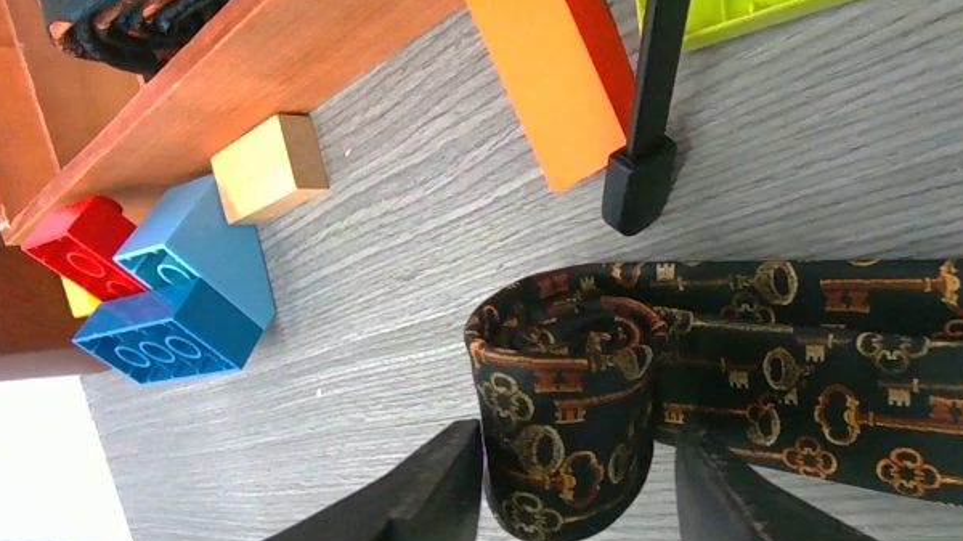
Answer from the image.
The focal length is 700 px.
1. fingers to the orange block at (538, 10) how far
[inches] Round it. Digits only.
4
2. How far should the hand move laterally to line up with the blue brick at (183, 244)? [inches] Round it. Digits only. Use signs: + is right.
-5
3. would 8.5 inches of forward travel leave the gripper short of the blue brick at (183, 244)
No
